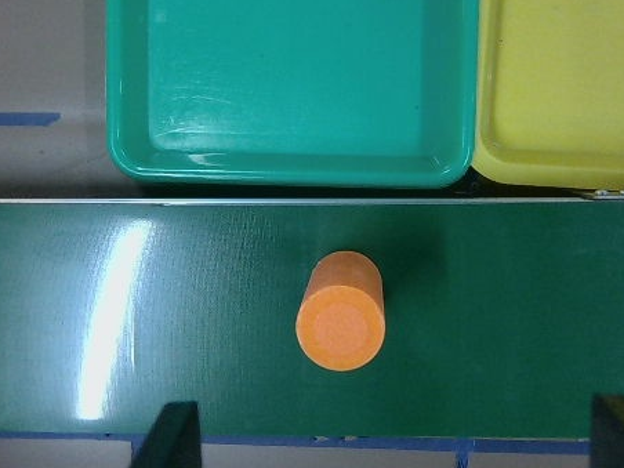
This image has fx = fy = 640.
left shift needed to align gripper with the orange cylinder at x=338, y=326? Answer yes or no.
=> Yes
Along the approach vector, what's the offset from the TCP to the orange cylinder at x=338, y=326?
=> 14.5 centimetres
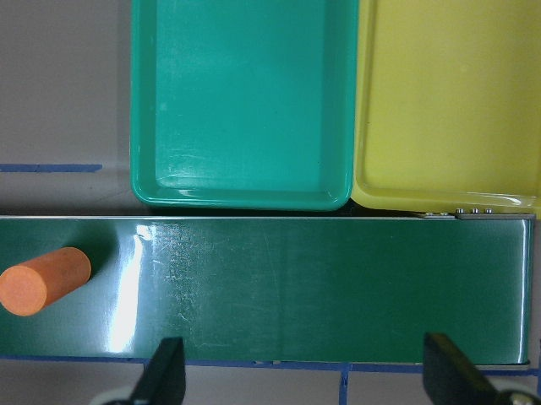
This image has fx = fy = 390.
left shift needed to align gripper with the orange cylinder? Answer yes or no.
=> Yes
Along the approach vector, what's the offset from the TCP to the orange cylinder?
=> 18.1 centimetres
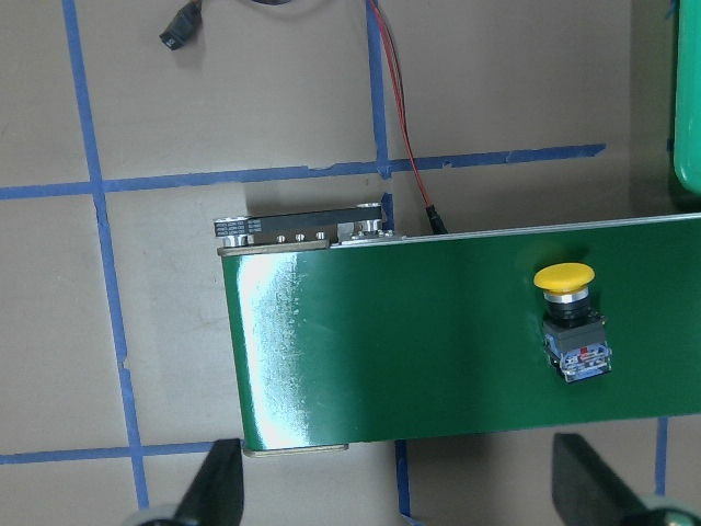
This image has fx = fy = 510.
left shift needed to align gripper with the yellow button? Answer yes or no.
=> No
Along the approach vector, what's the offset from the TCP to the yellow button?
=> 19.3 centimetres
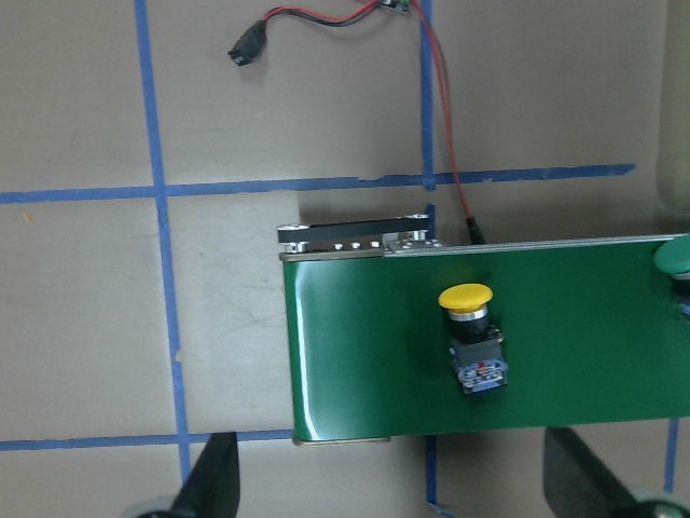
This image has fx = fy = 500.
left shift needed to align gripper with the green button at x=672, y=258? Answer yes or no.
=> No
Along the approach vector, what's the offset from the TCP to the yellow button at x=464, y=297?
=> 21.9 centimetres
